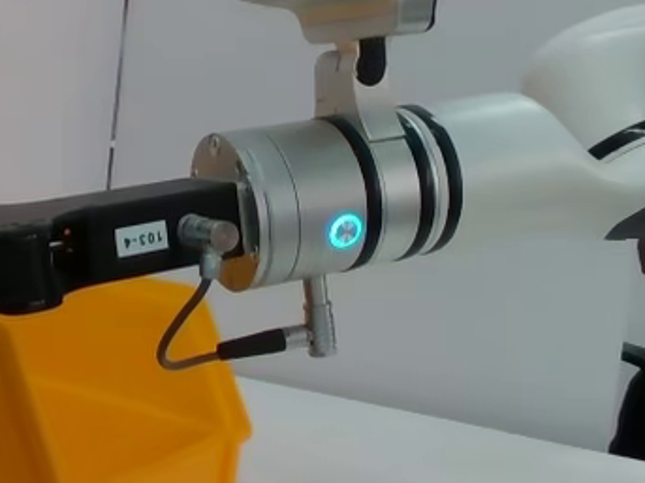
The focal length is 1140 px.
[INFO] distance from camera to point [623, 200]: 49.3 cm.
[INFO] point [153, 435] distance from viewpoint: 53.0 cm.
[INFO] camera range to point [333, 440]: 73.8 cm.
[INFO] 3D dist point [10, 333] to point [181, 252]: 7.0 cm.
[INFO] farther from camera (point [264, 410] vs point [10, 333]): Point [264, 410].
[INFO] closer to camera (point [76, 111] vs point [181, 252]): Point [181, 252].
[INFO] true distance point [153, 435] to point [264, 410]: 26.2 cm.
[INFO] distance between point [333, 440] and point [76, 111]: 31.8 cm.
